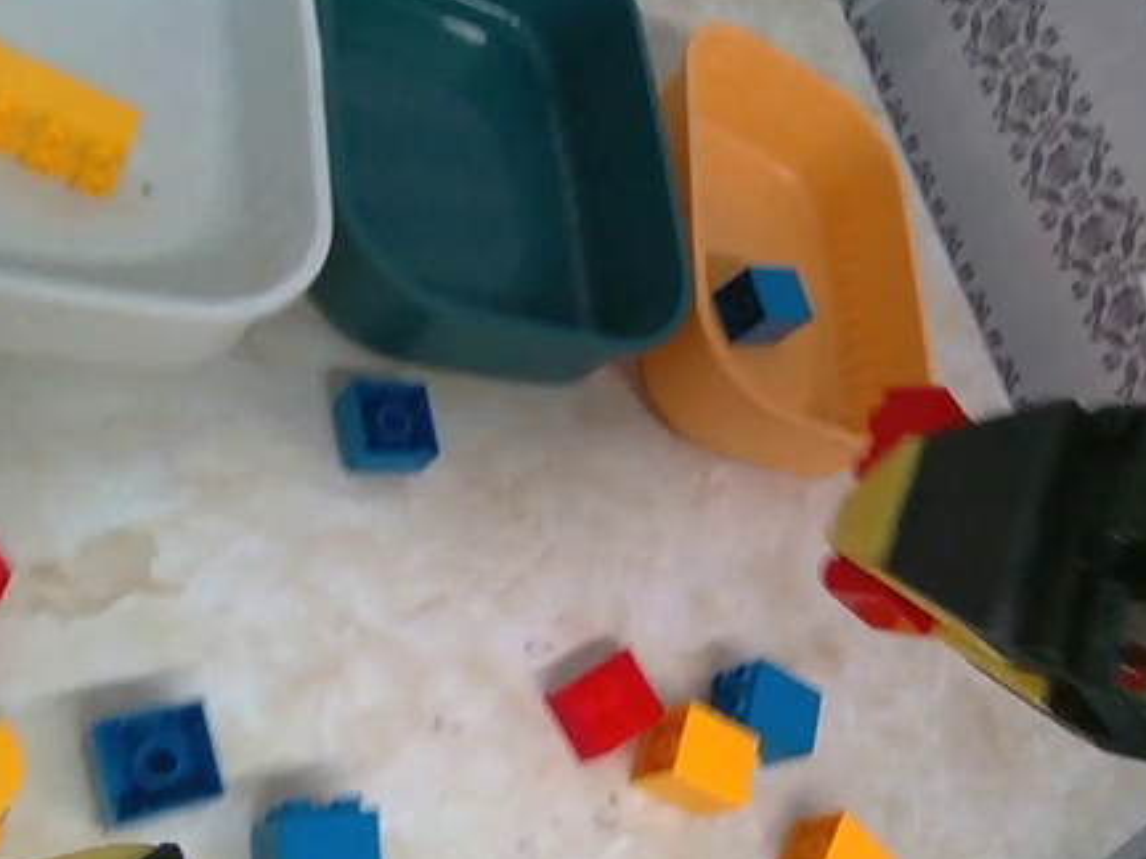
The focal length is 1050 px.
<question>Which side border of the image, left or right, has less space between it and the orange tub at (791, 181)?</question>
<answer>right</answer>
<question>Imagine arms parked at each side of the frame. Which arm, left or right, would need to stretch less to reach the orange tub at (791, 181)?</question>
<answer>right</answer>
